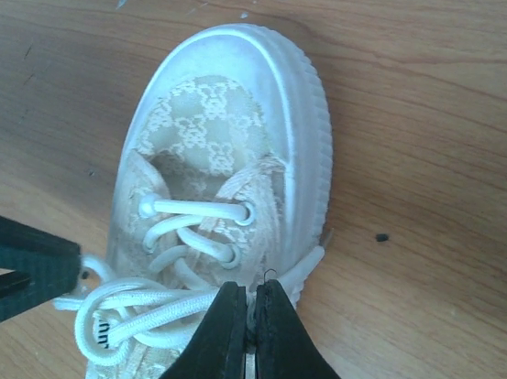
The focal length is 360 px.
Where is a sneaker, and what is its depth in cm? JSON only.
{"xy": [222, 193], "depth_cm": 13.6}
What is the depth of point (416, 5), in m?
0.17
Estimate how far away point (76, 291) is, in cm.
13.8
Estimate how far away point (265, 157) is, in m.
0.13
